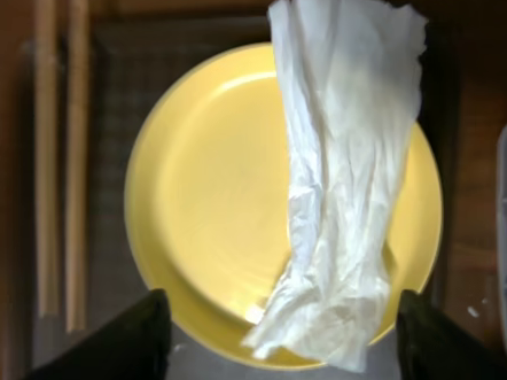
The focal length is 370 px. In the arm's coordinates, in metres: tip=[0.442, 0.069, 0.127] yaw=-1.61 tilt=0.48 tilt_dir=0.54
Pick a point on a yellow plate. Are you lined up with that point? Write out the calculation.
Yellow plate: at (207, 175)
Where the gripper would land: (336, 242)
Gap right in the image ≈ -0.085 m
Gap up in the image ≈ 0.037 m
Image right, in the arm's axes = (cos(yaw), sin(yaw)) = (cos(-1.61), sin(-1.61)) = (-0.039, -0.999)
Image up, in the arm's axes = (-sin(yaw), cos(yaw)) = (0.999, -0.039)
Move = gap right × image right + gap up × image up = -0.085 × (-0.039, -0.999) + 0.037 × (0.999, -0.039) = (0.040, 0.083) m
Target = tip + move = (0.442, 0.069) + (0.040, 0.083) = (0.482, 0.152) m
Distance to move = √(0.040² + 0.083²) = 0.092 m
Lined up (within 0.02 m)? 0.092 ≥ 0.02, so no
